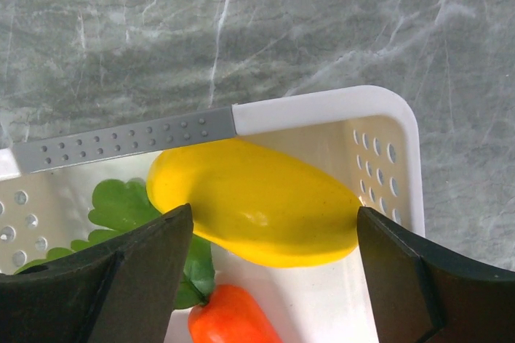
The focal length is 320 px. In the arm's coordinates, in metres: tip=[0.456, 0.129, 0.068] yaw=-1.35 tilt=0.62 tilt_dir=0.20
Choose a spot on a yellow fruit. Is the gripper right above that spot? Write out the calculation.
Yellow fruit: at (273, 210)
Where the gripper would land: (275, 212)
Offset right in the picture ≈ -0.001 m
Offset up in the picture ≈ 0.004 m
Picture right, in the arm's axes = (cos(yaw), sin(yaw)) = (cos(-1.35), sin(-1.35)) = (0.219, -0.976)
Picture up, in the arm's axes = (-sin(yaw), cos(yaw)) = (0.976, 0.219)
Move = offset right * picture right + offset up * picture up = -0.001 * (0.219, -0.976) + 0.004 * (0.976, 0.219) = (0.004, 0.002) m
Target = tip + move = (0.456, 0.129) + (0.004, 0.002) = (0.460, 0.131) m
Length of the move = sqrt(0.004^2 + 0.002^2) = 0.004 m
Lined up (within 0.02 m)? 0.004 < 0.02, so yes
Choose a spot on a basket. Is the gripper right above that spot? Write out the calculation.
Basket: at (346, 128)
Where the gripper would land: (275, 212)
Offset right in the picture ≈ 0.041 m
Offset up in the picture ≈ 0.034 m
Picture right, in the arm's axes = (cos(yaw), sin(yaw)) = (cos(-1.35), sin(-1.35)) = (0.219, -0.976)
Picture up, in the arm's axes = (-sin(yaw), cos(yaw)) = (0.976, 0.219)
Move = offset right * picture right + offset up * picture up = 0.041 * (0.219, -0.976) + 0.034 * (0.976, 0.219) = (0.042, -0.033) m
Target = tip + move = (0.456, 0.129) + (0.042, -0.033) = (0.498, 0.096) m
Length of the move = sqrt(0.042^2 + (-0.033)^2) = 0.053 m
Lined up (within 0.02 m)? 0.053 >= 0.02, so no
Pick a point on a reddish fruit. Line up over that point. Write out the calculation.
Reddish fruit: at (228, 325)
Where the gripper would land: (275, 212)
Offset right in the picture ≈ -0.029 m
Offset up in the picture ≈ -0.079 m
Picture right, in the arm's axes = (cos(yaw), sin(yaw)) = (cos(-1.35), sin(-1.35)) = (0.219, -0.976)
Picture up, in the arm's axes = (-sin(yaw), cos(yaw)) = (0.976, 0.219)
Move = offset right * picture right + offset up * picture up = -0.029 * (0.219, -0.976) + (-0.079) * (0.976, 0.219) = (-0.083, 0.011) m
Target = tip + move = (0.456, 0.129) + (-0.083, 0.011) = (0.373, 0.140) m
Length of the move = sqrt((-0.083)^2 + 0.011^2) = 0.084 m
Lined up to begin with (within 0.02 m)? 0.084 >= 0.02, so no
